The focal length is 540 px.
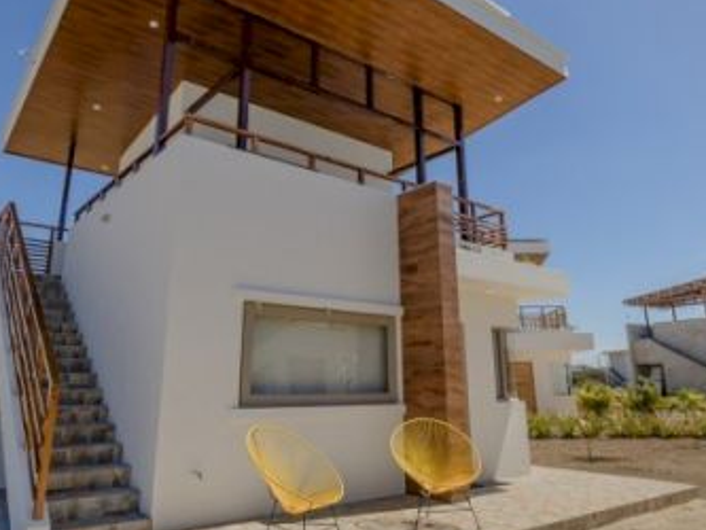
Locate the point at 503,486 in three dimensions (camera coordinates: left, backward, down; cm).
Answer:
(-218, -810, 319)

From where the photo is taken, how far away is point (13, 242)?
7725 millimetres

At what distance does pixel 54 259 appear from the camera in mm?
10525

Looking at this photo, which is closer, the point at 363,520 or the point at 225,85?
the point at 363,520

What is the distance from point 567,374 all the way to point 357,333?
25.7 metres

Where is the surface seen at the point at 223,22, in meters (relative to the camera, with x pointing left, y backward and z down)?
(2.10, -8.42, -3.96)

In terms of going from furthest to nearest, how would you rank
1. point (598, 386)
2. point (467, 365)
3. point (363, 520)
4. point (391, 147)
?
point (598, 386)
point (391, 147)
point (467, 365)
point (363, 520)

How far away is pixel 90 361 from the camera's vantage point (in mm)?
7747

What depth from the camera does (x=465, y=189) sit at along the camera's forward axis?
10.3m

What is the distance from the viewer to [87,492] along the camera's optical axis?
18.2 feet

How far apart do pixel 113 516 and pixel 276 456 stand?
1.72m

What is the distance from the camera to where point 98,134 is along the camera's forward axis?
485 inches

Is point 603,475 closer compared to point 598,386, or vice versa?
point 603,475

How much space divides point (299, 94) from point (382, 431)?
6.57 m

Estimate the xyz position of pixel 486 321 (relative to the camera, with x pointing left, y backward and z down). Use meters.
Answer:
(-2.24, -9.17, 0.91)

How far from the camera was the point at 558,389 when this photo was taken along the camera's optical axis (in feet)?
91.7

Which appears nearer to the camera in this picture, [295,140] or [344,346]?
[344,346]

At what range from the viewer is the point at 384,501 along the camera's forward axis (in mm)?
6951

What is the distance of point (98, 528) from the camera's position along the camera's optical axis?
4.98 metres

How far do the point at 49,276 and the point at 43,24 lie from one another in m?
4.51

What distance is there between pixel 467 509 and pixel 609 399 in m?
10.6

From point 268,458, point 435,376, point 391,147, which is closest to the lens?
point 268,458

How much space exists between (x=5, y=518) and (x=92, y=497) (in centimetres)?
157
